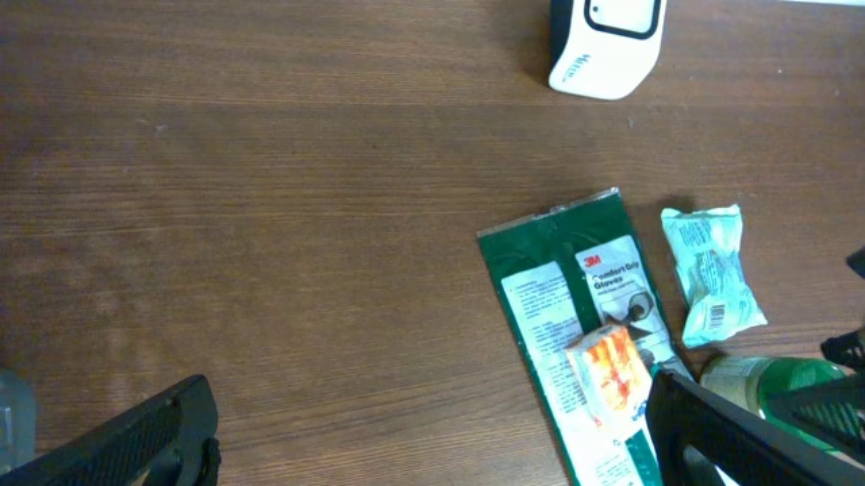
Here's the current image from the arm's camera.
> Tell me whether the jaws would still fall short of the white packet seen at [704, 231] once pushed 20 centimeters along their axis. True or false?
true
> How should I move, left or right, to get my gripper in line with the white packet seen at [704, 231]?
Pretty sure it's right.
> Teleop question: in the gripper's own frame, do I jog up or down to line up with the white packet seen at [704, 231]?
Shift down.
